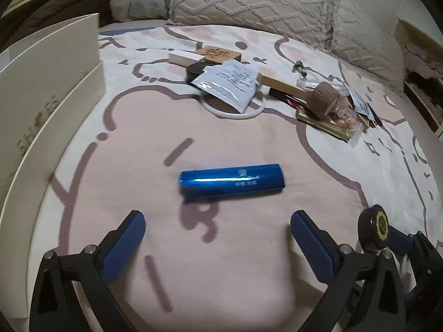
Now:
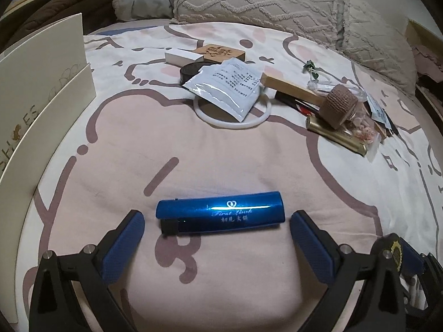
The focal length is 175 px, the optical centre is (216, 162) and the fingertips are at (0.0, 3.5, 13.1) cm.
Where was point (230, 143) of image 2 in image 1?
[233, 129]
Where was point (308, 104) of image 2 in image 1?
[297, 99]
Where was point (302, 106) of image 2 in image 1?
[292, 100]
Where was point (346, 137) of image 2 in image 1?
[330, 126]
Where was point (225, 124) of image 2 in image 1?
[229, 115]
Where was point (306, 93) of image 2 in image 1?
[296, 90]
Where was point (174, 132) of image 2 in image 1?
[186, 120]
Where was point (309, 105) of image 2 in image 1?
[298, 100]
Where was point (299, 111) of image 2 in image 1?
[289, 105]
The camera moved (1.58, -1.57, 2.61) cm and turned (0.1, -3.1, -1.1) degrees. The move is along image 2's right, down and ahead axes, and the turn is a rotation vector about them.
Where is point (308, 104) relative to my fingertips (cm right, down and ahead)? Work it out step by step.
Match in image 1: (297, 99)
Lens distortion: too large to triangulate
Depth by eye ≈ 16.1 cm
Right of the camera ≈ 9.9 cm
Down from the camera ≈ -6.3 cm
From the fingertips = (right, down, depth) - fingertips = (9.9, -6.3, 16.1) - (0.0, 3.5, 13.1) = (9.9, -9.8, 3.0) cm
Between the fingers? no
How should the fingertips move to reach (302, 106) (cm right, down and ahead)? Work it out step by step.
Match in image 1: (292, 100)
Lens distortion: too large to triangulate
Depth by eye ≈ 16.2 cm
Right of the camera ≈ 9.2 cm
Down from the camera ≈ -6.0 cm
From the fingertips = (right, down, depth) - fingertips = (9.2, -6.0, 16.2) - (0.0, 3.5, 13.1) = (9.2, -9.5, 3.1) cm
Between the fingers? no
